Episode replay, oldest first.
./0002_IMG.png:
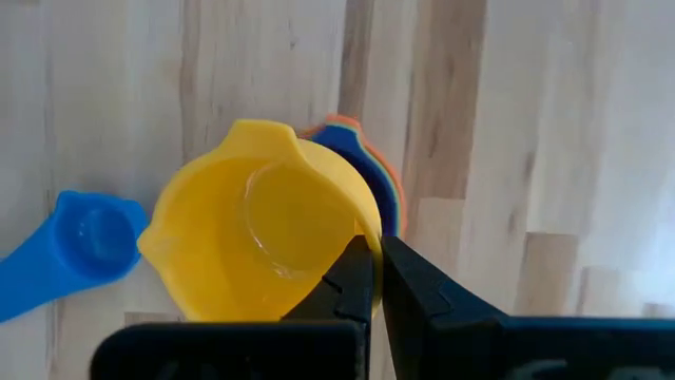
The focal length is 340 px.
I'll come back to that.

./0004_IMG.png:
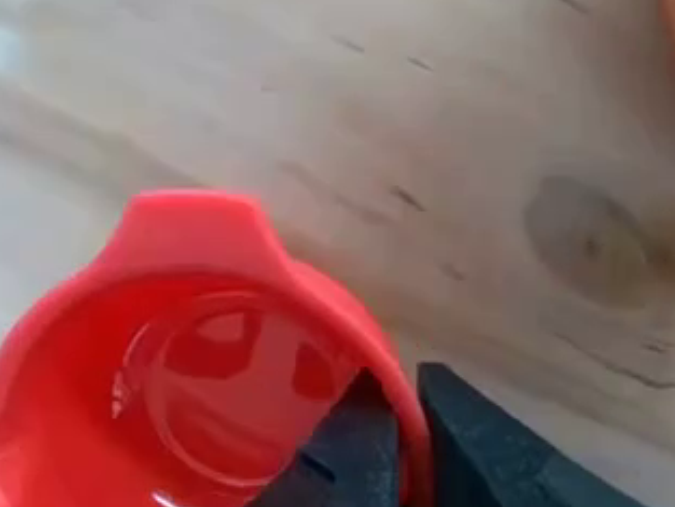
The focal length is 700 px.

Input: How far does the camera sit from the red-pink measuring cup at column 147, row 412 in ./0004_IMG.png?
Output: 11.8 centimeters
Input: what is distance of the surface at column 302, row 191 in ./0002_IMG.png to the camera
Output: 12.7 centimeters
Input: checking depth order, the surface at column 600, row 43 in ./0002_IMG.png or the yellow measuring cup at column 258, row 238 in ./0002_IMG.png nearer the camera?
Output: the yellow measuring cup at column 258, row 238 in ./0002_IMG.png
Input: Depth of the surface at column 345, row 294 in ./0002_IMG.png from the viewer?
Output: 6.7 centimeters
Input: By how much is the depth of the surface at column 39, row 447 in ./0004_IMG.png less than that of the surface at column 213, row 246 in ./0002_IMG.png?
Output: 2.2 centimeters
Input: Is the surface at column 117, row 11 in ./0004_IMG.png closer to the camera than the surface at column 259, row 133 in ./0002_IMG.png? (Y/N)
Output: N
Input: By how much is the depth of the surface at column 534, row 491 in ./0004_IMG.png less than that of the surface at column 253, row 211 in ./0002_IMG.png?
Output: 6.6 centimeters
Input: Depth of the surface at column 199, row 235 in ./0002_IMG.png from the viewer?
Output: 12.0 centimeters
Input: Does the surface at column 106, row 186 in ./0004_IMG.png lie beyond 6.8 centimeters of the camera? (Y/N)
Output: Y
